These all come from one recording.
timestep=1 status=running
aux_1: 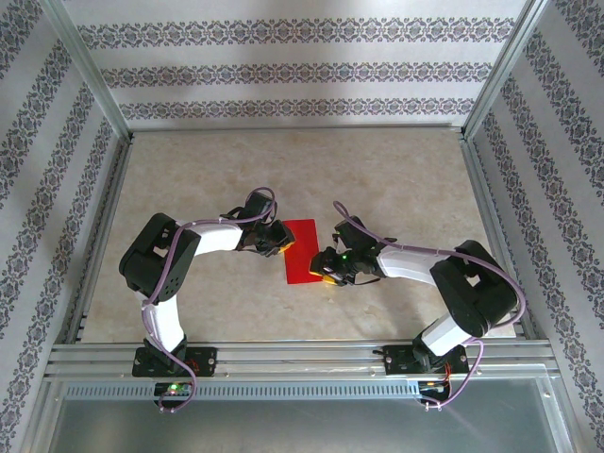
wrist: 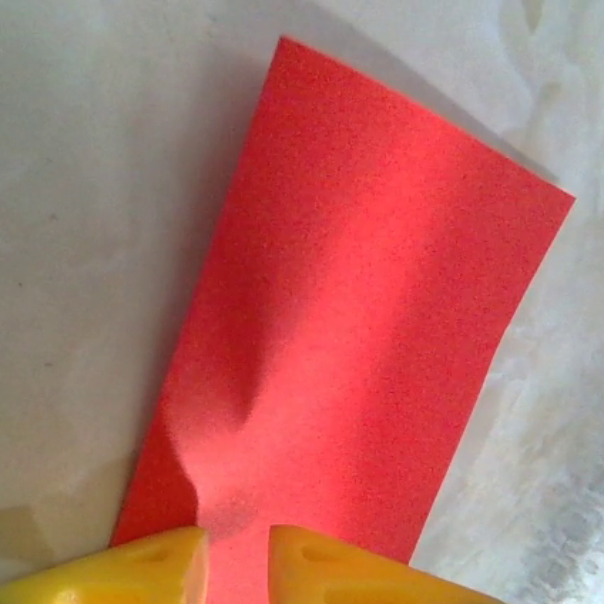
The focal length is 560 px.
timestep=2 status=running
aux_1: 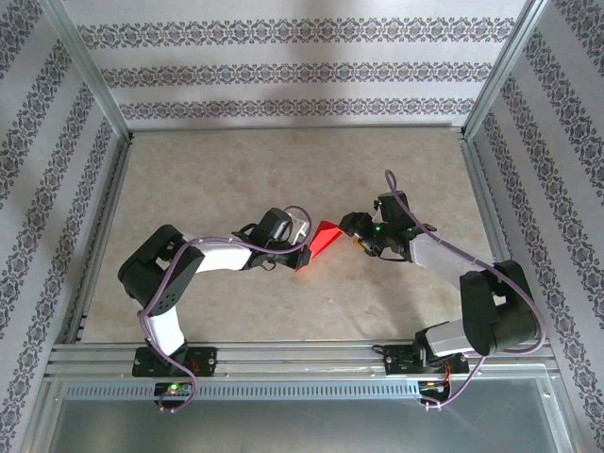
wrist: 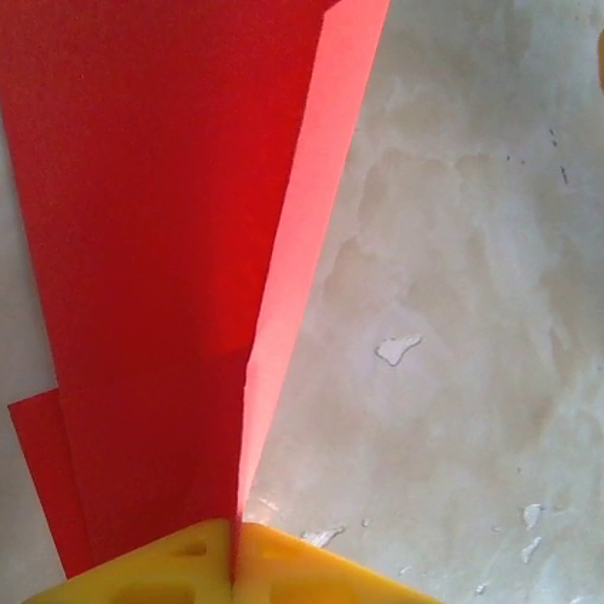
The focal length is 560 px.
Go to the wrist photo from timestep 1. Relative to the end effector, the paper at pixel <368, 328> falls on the right.
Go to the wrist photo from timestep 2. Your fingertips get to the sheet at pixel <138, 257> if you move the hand 19 mm left, 39 mm up and 39 mm forward.
